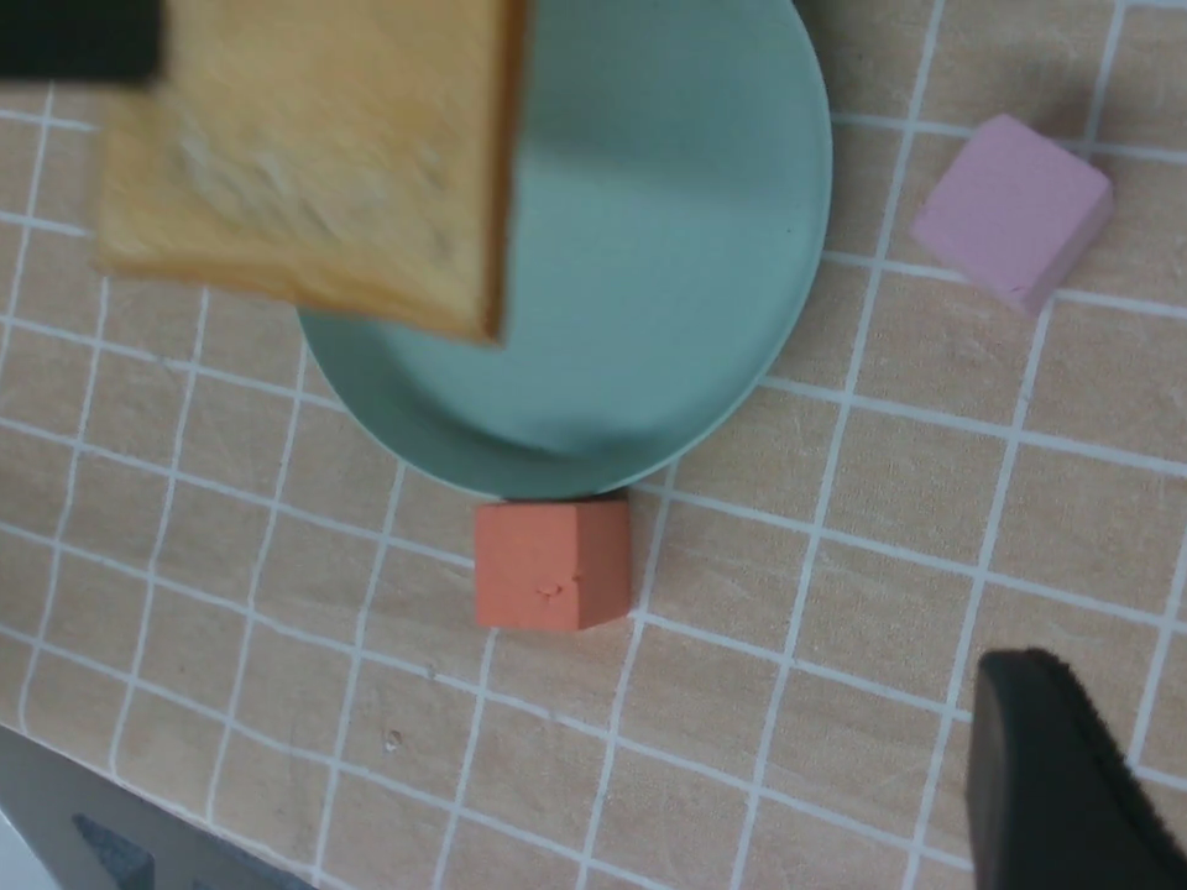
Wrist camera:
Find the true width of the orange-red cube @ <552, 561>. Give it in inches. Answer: 1.9 in
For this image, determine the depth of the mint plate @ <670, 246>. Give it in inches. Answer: 13.5 in
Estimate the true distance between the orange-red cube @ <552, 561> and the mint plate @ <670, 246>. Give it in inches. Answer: 4.0 in
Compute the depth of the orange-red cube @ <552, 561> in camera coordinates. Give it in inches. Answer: 12.5 in
